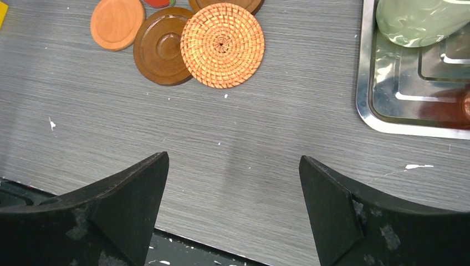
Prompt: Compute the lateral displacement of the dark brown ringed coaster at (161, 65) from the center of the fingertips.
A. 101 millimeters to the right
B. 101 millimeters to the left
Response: B. 101 millimeters to the left

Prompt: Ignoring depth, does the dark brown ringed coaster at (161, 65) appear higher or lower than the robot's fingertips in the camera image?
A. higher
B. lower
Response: A. higher

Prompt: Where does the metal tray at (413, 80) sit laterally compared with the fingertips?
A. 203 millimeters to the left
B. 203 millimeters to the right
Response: B. 203 millimeters to the right

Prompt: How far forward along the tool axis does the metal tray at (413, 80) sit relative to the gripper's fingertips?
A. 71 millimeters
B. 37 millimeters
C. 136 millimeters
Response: C. 136 millimeters

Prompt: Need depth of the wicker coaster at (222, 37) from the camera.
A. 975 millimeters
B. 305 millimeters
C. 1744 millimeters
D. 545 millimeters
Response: B. 305 millimeters

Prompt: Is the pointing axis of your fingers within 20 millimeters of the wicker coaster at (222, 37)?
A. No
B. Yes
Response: A. No

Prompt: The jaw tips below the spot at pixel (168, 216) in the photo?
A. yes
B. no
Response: B. no

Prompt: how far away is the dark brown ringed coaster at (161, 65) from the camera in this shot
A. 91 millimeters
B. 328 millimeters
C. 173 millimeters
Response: B. 328 millimeters

